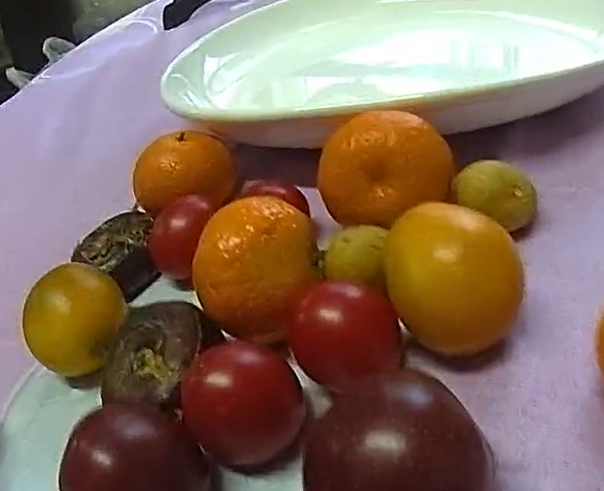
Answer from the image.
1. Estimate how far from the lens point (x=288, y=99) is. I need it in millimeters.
about 307 mm
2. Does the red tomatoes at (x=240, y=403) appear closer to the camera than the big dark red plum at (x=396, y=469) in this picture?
no
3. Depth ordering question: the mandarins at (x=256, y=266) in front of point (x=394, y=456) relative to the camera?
no
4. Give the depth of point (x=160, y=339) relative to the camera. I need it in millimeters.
about 162 mm
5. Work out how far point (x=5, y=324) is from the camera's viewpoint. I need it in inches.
about 9.4 in
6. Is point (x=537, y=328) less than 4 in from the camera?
no
